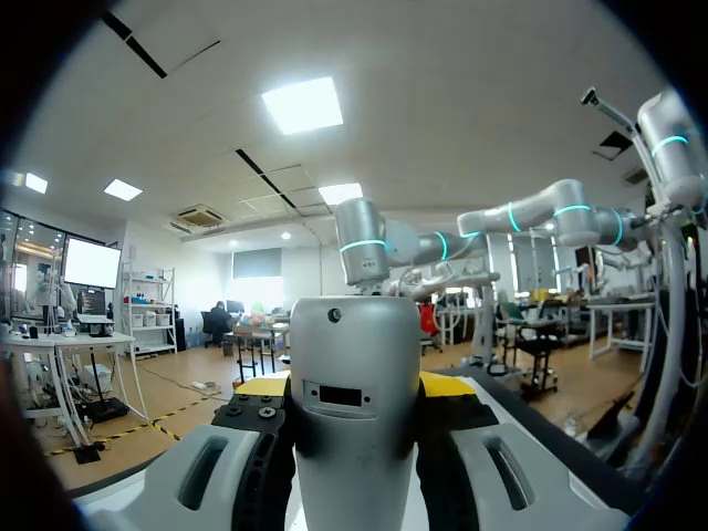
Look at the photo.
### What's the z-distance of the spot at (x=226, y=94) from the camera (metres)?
1.235m

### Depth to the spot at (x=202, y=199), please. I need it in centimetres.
291.4cm

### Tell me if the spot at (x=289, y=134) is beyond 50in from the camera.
yes

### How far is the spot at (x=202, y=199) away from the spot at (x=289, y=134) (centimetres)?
199.8cm

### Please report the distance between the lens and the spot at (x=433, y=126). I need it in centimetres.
190.9cm

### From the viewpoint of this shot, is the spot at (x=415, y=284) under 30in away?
no

